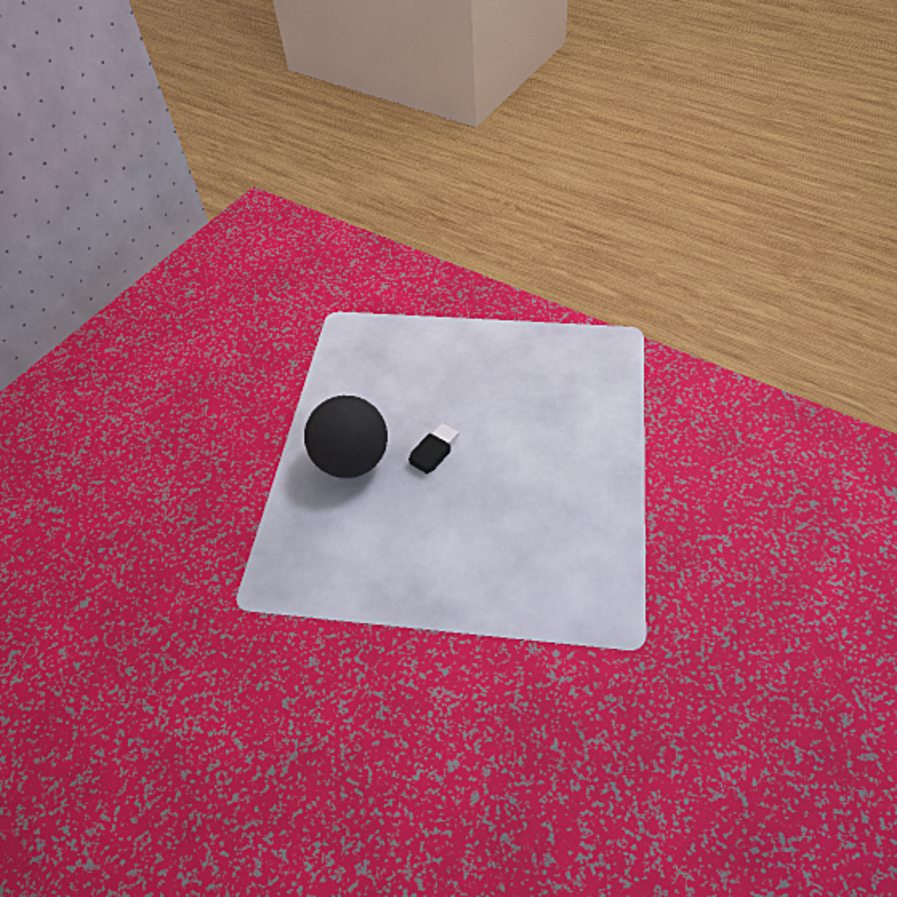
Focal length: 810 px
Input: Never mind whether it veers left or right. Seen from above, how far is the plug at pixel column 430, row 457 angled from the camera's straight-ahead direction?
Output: About 41 deg
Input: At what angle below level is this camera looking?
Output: About 53 deg
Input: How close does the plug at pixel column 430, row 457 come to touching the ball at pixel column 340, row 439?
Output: About 21mm
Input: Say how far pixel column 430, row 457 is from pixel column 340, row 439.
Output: About 81mm
